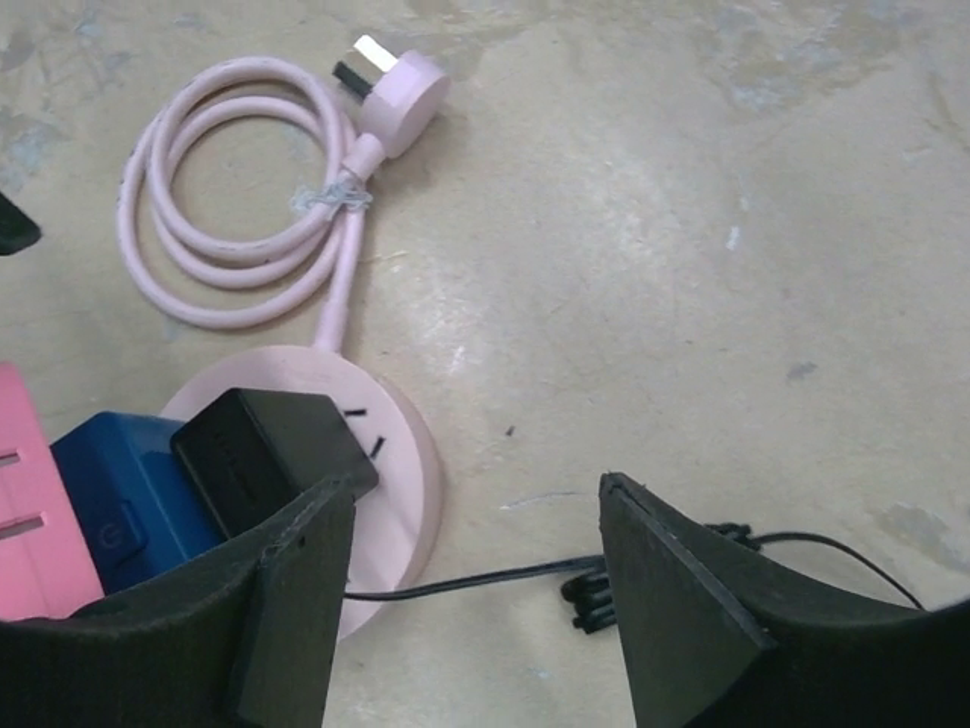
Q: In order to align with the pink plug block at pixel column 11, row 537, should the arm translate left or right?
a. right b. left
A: b.
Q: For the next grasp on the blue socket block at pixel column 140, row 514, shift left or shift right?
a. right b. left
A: b.
